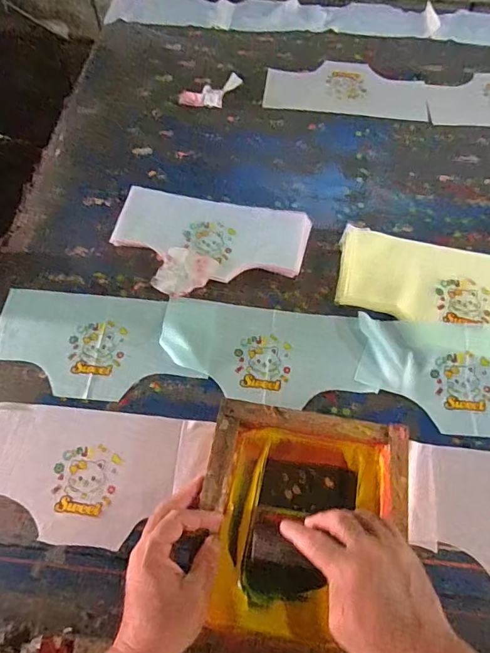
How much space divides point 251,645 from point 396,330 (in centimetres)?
41.9

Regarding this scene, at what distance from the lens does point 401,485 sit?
0.507 meters

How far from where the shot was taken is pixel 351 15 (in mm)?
1015

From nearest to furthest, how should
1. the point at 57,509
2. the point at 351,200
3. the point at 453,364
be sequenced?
the point at 57,509 < the point at 453,364 < the point at 351,200

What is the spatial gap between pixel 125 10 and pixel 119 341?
2.724ft

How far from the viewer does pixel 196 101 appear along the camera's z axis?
0.871m

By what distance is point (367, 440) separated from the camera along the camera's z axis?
1.751 ft

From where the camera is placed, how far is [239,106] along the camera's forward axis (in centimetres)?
86.6

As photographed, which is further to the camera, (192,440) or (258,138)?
(258,138)

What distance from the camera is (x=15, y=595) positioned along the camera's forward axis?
19.80 inches

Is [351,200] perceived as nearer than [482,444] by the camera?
No

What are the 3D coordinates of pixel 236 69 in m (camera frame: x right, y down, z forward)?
(-0.017, -0.521, 0.924)

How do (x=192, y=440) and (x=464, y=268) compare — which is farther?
(x=464, y=268)

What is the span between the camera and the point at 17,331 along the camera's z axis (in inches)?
25.45

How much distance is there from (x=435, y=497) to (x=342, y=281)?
0.310 meters

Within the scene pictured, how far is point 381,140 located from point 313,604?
753 millimetres

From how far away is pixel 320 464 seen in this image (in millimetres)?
560

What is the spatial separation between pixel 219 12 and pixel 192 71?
21.2cm

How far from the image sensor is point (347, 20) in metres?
1.011

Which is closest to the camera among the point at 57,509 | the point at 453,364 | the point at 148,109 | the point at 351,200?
the point at 57,509

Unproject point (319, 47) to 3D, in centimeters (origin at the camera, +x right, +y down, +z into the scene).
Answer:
(15.9, -59.5, 97.2)

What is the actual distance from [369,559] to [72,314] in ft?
1.615

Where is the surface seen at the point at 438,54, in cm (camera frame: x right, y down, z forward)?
(41.2, -57.7, 96.8)
